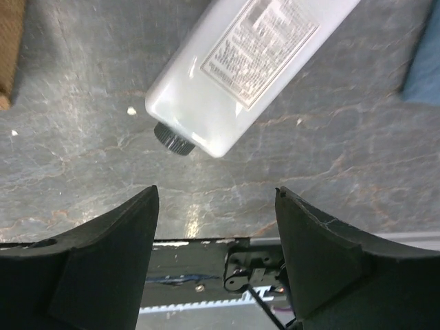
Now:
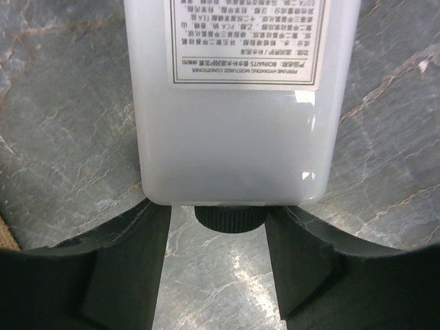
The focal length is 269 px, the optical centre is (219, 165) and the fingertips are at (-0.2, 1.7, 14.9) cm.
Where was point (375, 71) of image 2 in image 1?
[280, 110]
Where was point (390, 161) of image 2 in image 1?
[263, 158]
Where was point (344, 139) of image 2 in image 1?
[250, 134]
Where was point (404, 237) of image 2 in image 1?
[248, 202]
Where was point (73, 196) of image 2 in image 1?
[81, 74]
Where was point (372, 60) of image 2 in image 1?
[282, 105]
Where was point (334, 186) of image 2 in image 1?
[232, 156]
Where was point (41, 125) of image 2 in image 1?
[93, 17]
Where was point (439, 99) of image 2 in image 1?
[297, 140]
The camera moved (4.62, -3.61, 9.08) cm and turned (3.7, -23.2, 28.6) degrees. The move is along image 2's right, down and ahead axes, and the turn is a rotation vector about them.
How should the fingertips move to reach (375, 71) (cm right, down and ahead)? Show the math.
Match in image 1: (280, 110)
Lens distortion: small
Corrected for the turn = (280, 110) rotated by (-3.7, 23.2, -28.6) degrees = (368, 64)
Shift in x = 368 - 375 = -7 px, too small to triangulate
Depth: about 13.2 cm
Right of the camera = (x - centre x) * depth / focal length = (375 - 219) * 13.2 / 269 = 7.7 cm
Down from the camera = (y - centre y) * depth / focal length = (71 - 165) * 13.2 / 269 = -4.6 cm
From the fingertips = (right, down, depth) - fingertips = (7.7, -4.6, 13.2) - (-0.2, 1.7, 14.9) = (7.9, -6.3, -1.7) cm
Between the fingers? no
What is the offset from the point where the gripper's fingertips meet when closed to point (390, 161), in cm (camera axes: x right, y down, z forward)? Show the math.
Match in image 1: (263, 158)
Lens distortion: small
Corrected for the turn = (263, 158) rotated by (-3.7, 23.2, -28.6) degrees = (378, 122)
Shift in y = 122 - 161 = -39 px
Pixels from centre = 122 - 165 = -43 px
Depth = (focal length * move down - pixels from centre * move ahead) / shift = (269 * (-3.61) - (-43) * 9.08) / (-39) = (-971.09 - (-390.44)) / (-39) = -580.65 / (-39) = 14.9 cm
Right of the camera = (x - centre x) * depth / focal length = (390 - 219) * 14.9 / 269 = 9.5 cm
Down from the camera = (y - centre y) * depth / focal length = (161 - 165) * 14.9 / 269 = -0.2 cm
From the fingertips = (right, down, depth) - fingertips = (9.5, -0.2, 14.9) - (-0.2, 1.7, 14.9) = (9.7, -1.9, 0.0) cm
Between the fingers? no
